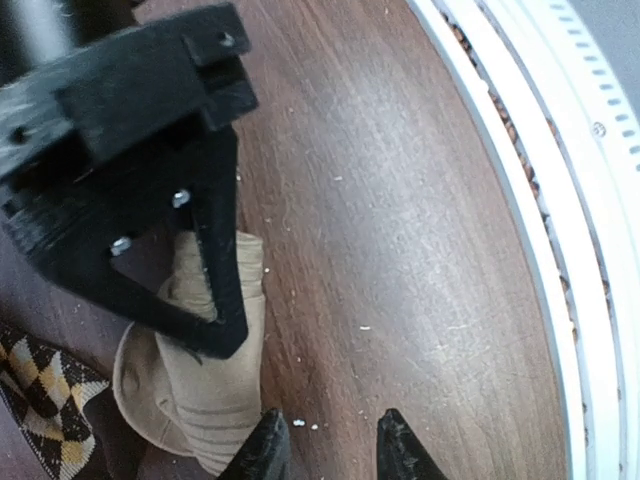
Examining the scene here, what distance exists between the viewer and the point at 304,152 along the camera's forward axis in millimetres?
145

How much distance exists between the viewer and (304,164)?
0.14 meters

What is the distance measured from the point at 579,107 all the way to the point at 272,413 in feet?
0.71

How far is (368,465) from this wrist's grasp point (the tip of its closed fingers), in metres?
0.06

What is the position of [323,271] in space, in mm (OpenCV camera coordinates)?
(-2, 9, 141)

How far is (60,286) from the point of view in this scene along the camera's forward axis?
0.210ft

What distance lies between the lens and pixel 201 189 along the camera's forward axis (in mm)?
94

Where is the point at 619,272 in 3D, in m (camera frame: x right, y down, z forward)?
(0.162, 0.013, 0.140)

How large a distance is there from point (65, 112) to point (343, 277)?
116 mm

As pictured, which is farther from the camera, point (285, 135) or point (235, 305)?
point (285, 135)

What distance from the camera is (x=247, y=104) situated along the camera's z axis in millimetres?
76

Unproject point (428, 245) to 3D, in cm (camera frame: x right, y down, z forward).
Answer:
(4.3, -0.2, 14.2)

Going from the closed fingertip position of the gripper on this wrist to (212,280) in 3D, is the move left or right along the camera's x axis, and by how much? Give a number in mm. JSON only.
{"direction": "left", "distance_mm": 41}

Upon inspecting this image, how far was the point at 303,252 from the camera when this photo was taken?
0.463ft

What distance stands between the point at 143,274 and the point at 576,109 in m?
0.25

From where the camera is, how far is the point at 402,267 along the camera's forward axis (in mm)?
141

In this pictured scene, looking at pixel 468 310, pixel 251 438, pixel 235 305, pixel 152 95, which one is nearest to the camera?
pixel 152 95

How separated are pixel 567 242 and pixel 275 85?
0.17 metres

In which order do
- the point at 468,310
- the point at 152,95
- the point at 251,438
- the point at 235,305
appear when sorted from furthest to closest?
the point at 468,310 → the point at 235,305 → the point at 251,438 → the point at 152,95

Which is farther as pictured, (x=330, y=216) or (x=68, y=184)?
(x=330, y=216)

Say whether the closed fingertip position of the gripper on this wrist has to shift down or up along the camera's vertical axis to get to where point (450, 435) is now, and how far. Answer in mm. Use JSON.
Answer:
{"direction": "down", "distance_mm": 33}

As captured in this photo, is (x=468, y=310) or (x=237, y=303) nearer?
(x=237, y=303)

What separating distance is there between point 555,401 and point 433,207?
12.1cm

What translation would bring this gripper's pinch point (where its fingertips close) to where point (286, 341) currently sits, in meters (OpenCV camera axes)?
(-0.019, -0.015, 0.045)

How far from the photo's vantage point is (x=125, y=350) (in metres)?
0.12

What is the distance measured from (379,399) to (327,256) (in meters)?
0.07

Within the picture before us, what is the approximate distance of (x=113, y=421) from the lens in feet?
0.41
